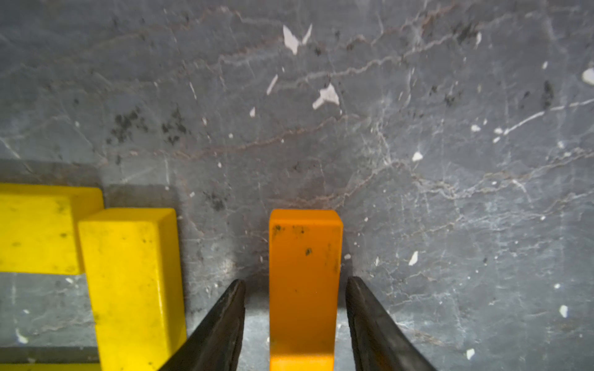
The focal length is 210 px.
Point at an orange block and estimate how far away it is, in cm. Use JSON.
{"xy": [305, 244], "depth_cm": 7.7}
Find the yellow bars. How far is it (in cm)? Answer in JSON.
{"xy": [131, 273], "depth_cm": 7.9}
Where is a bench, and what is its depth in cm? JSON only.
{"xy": [418, 160], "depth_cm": 8.9}
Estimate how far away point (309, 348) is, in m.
0.084
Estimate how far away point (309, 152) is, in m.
0.088
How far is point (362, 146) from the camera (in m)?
0.088
